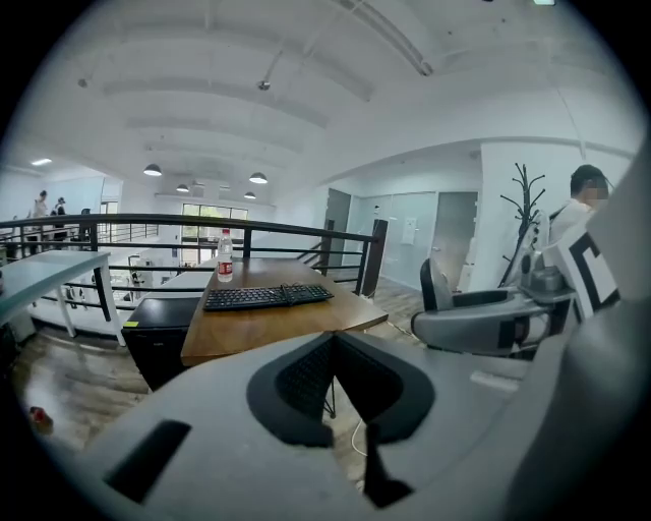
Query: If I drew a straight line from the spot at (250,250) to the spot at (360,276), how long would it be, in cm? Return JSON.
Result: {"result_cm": 143.9}
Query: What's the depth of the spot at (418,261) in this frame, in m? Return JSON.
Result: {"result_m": 3.473}
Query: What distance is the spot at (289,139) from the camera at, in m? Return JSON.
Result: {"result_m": 3.756}
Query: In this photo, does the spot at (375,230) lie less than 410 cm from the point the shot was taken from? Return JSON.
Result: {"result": true}
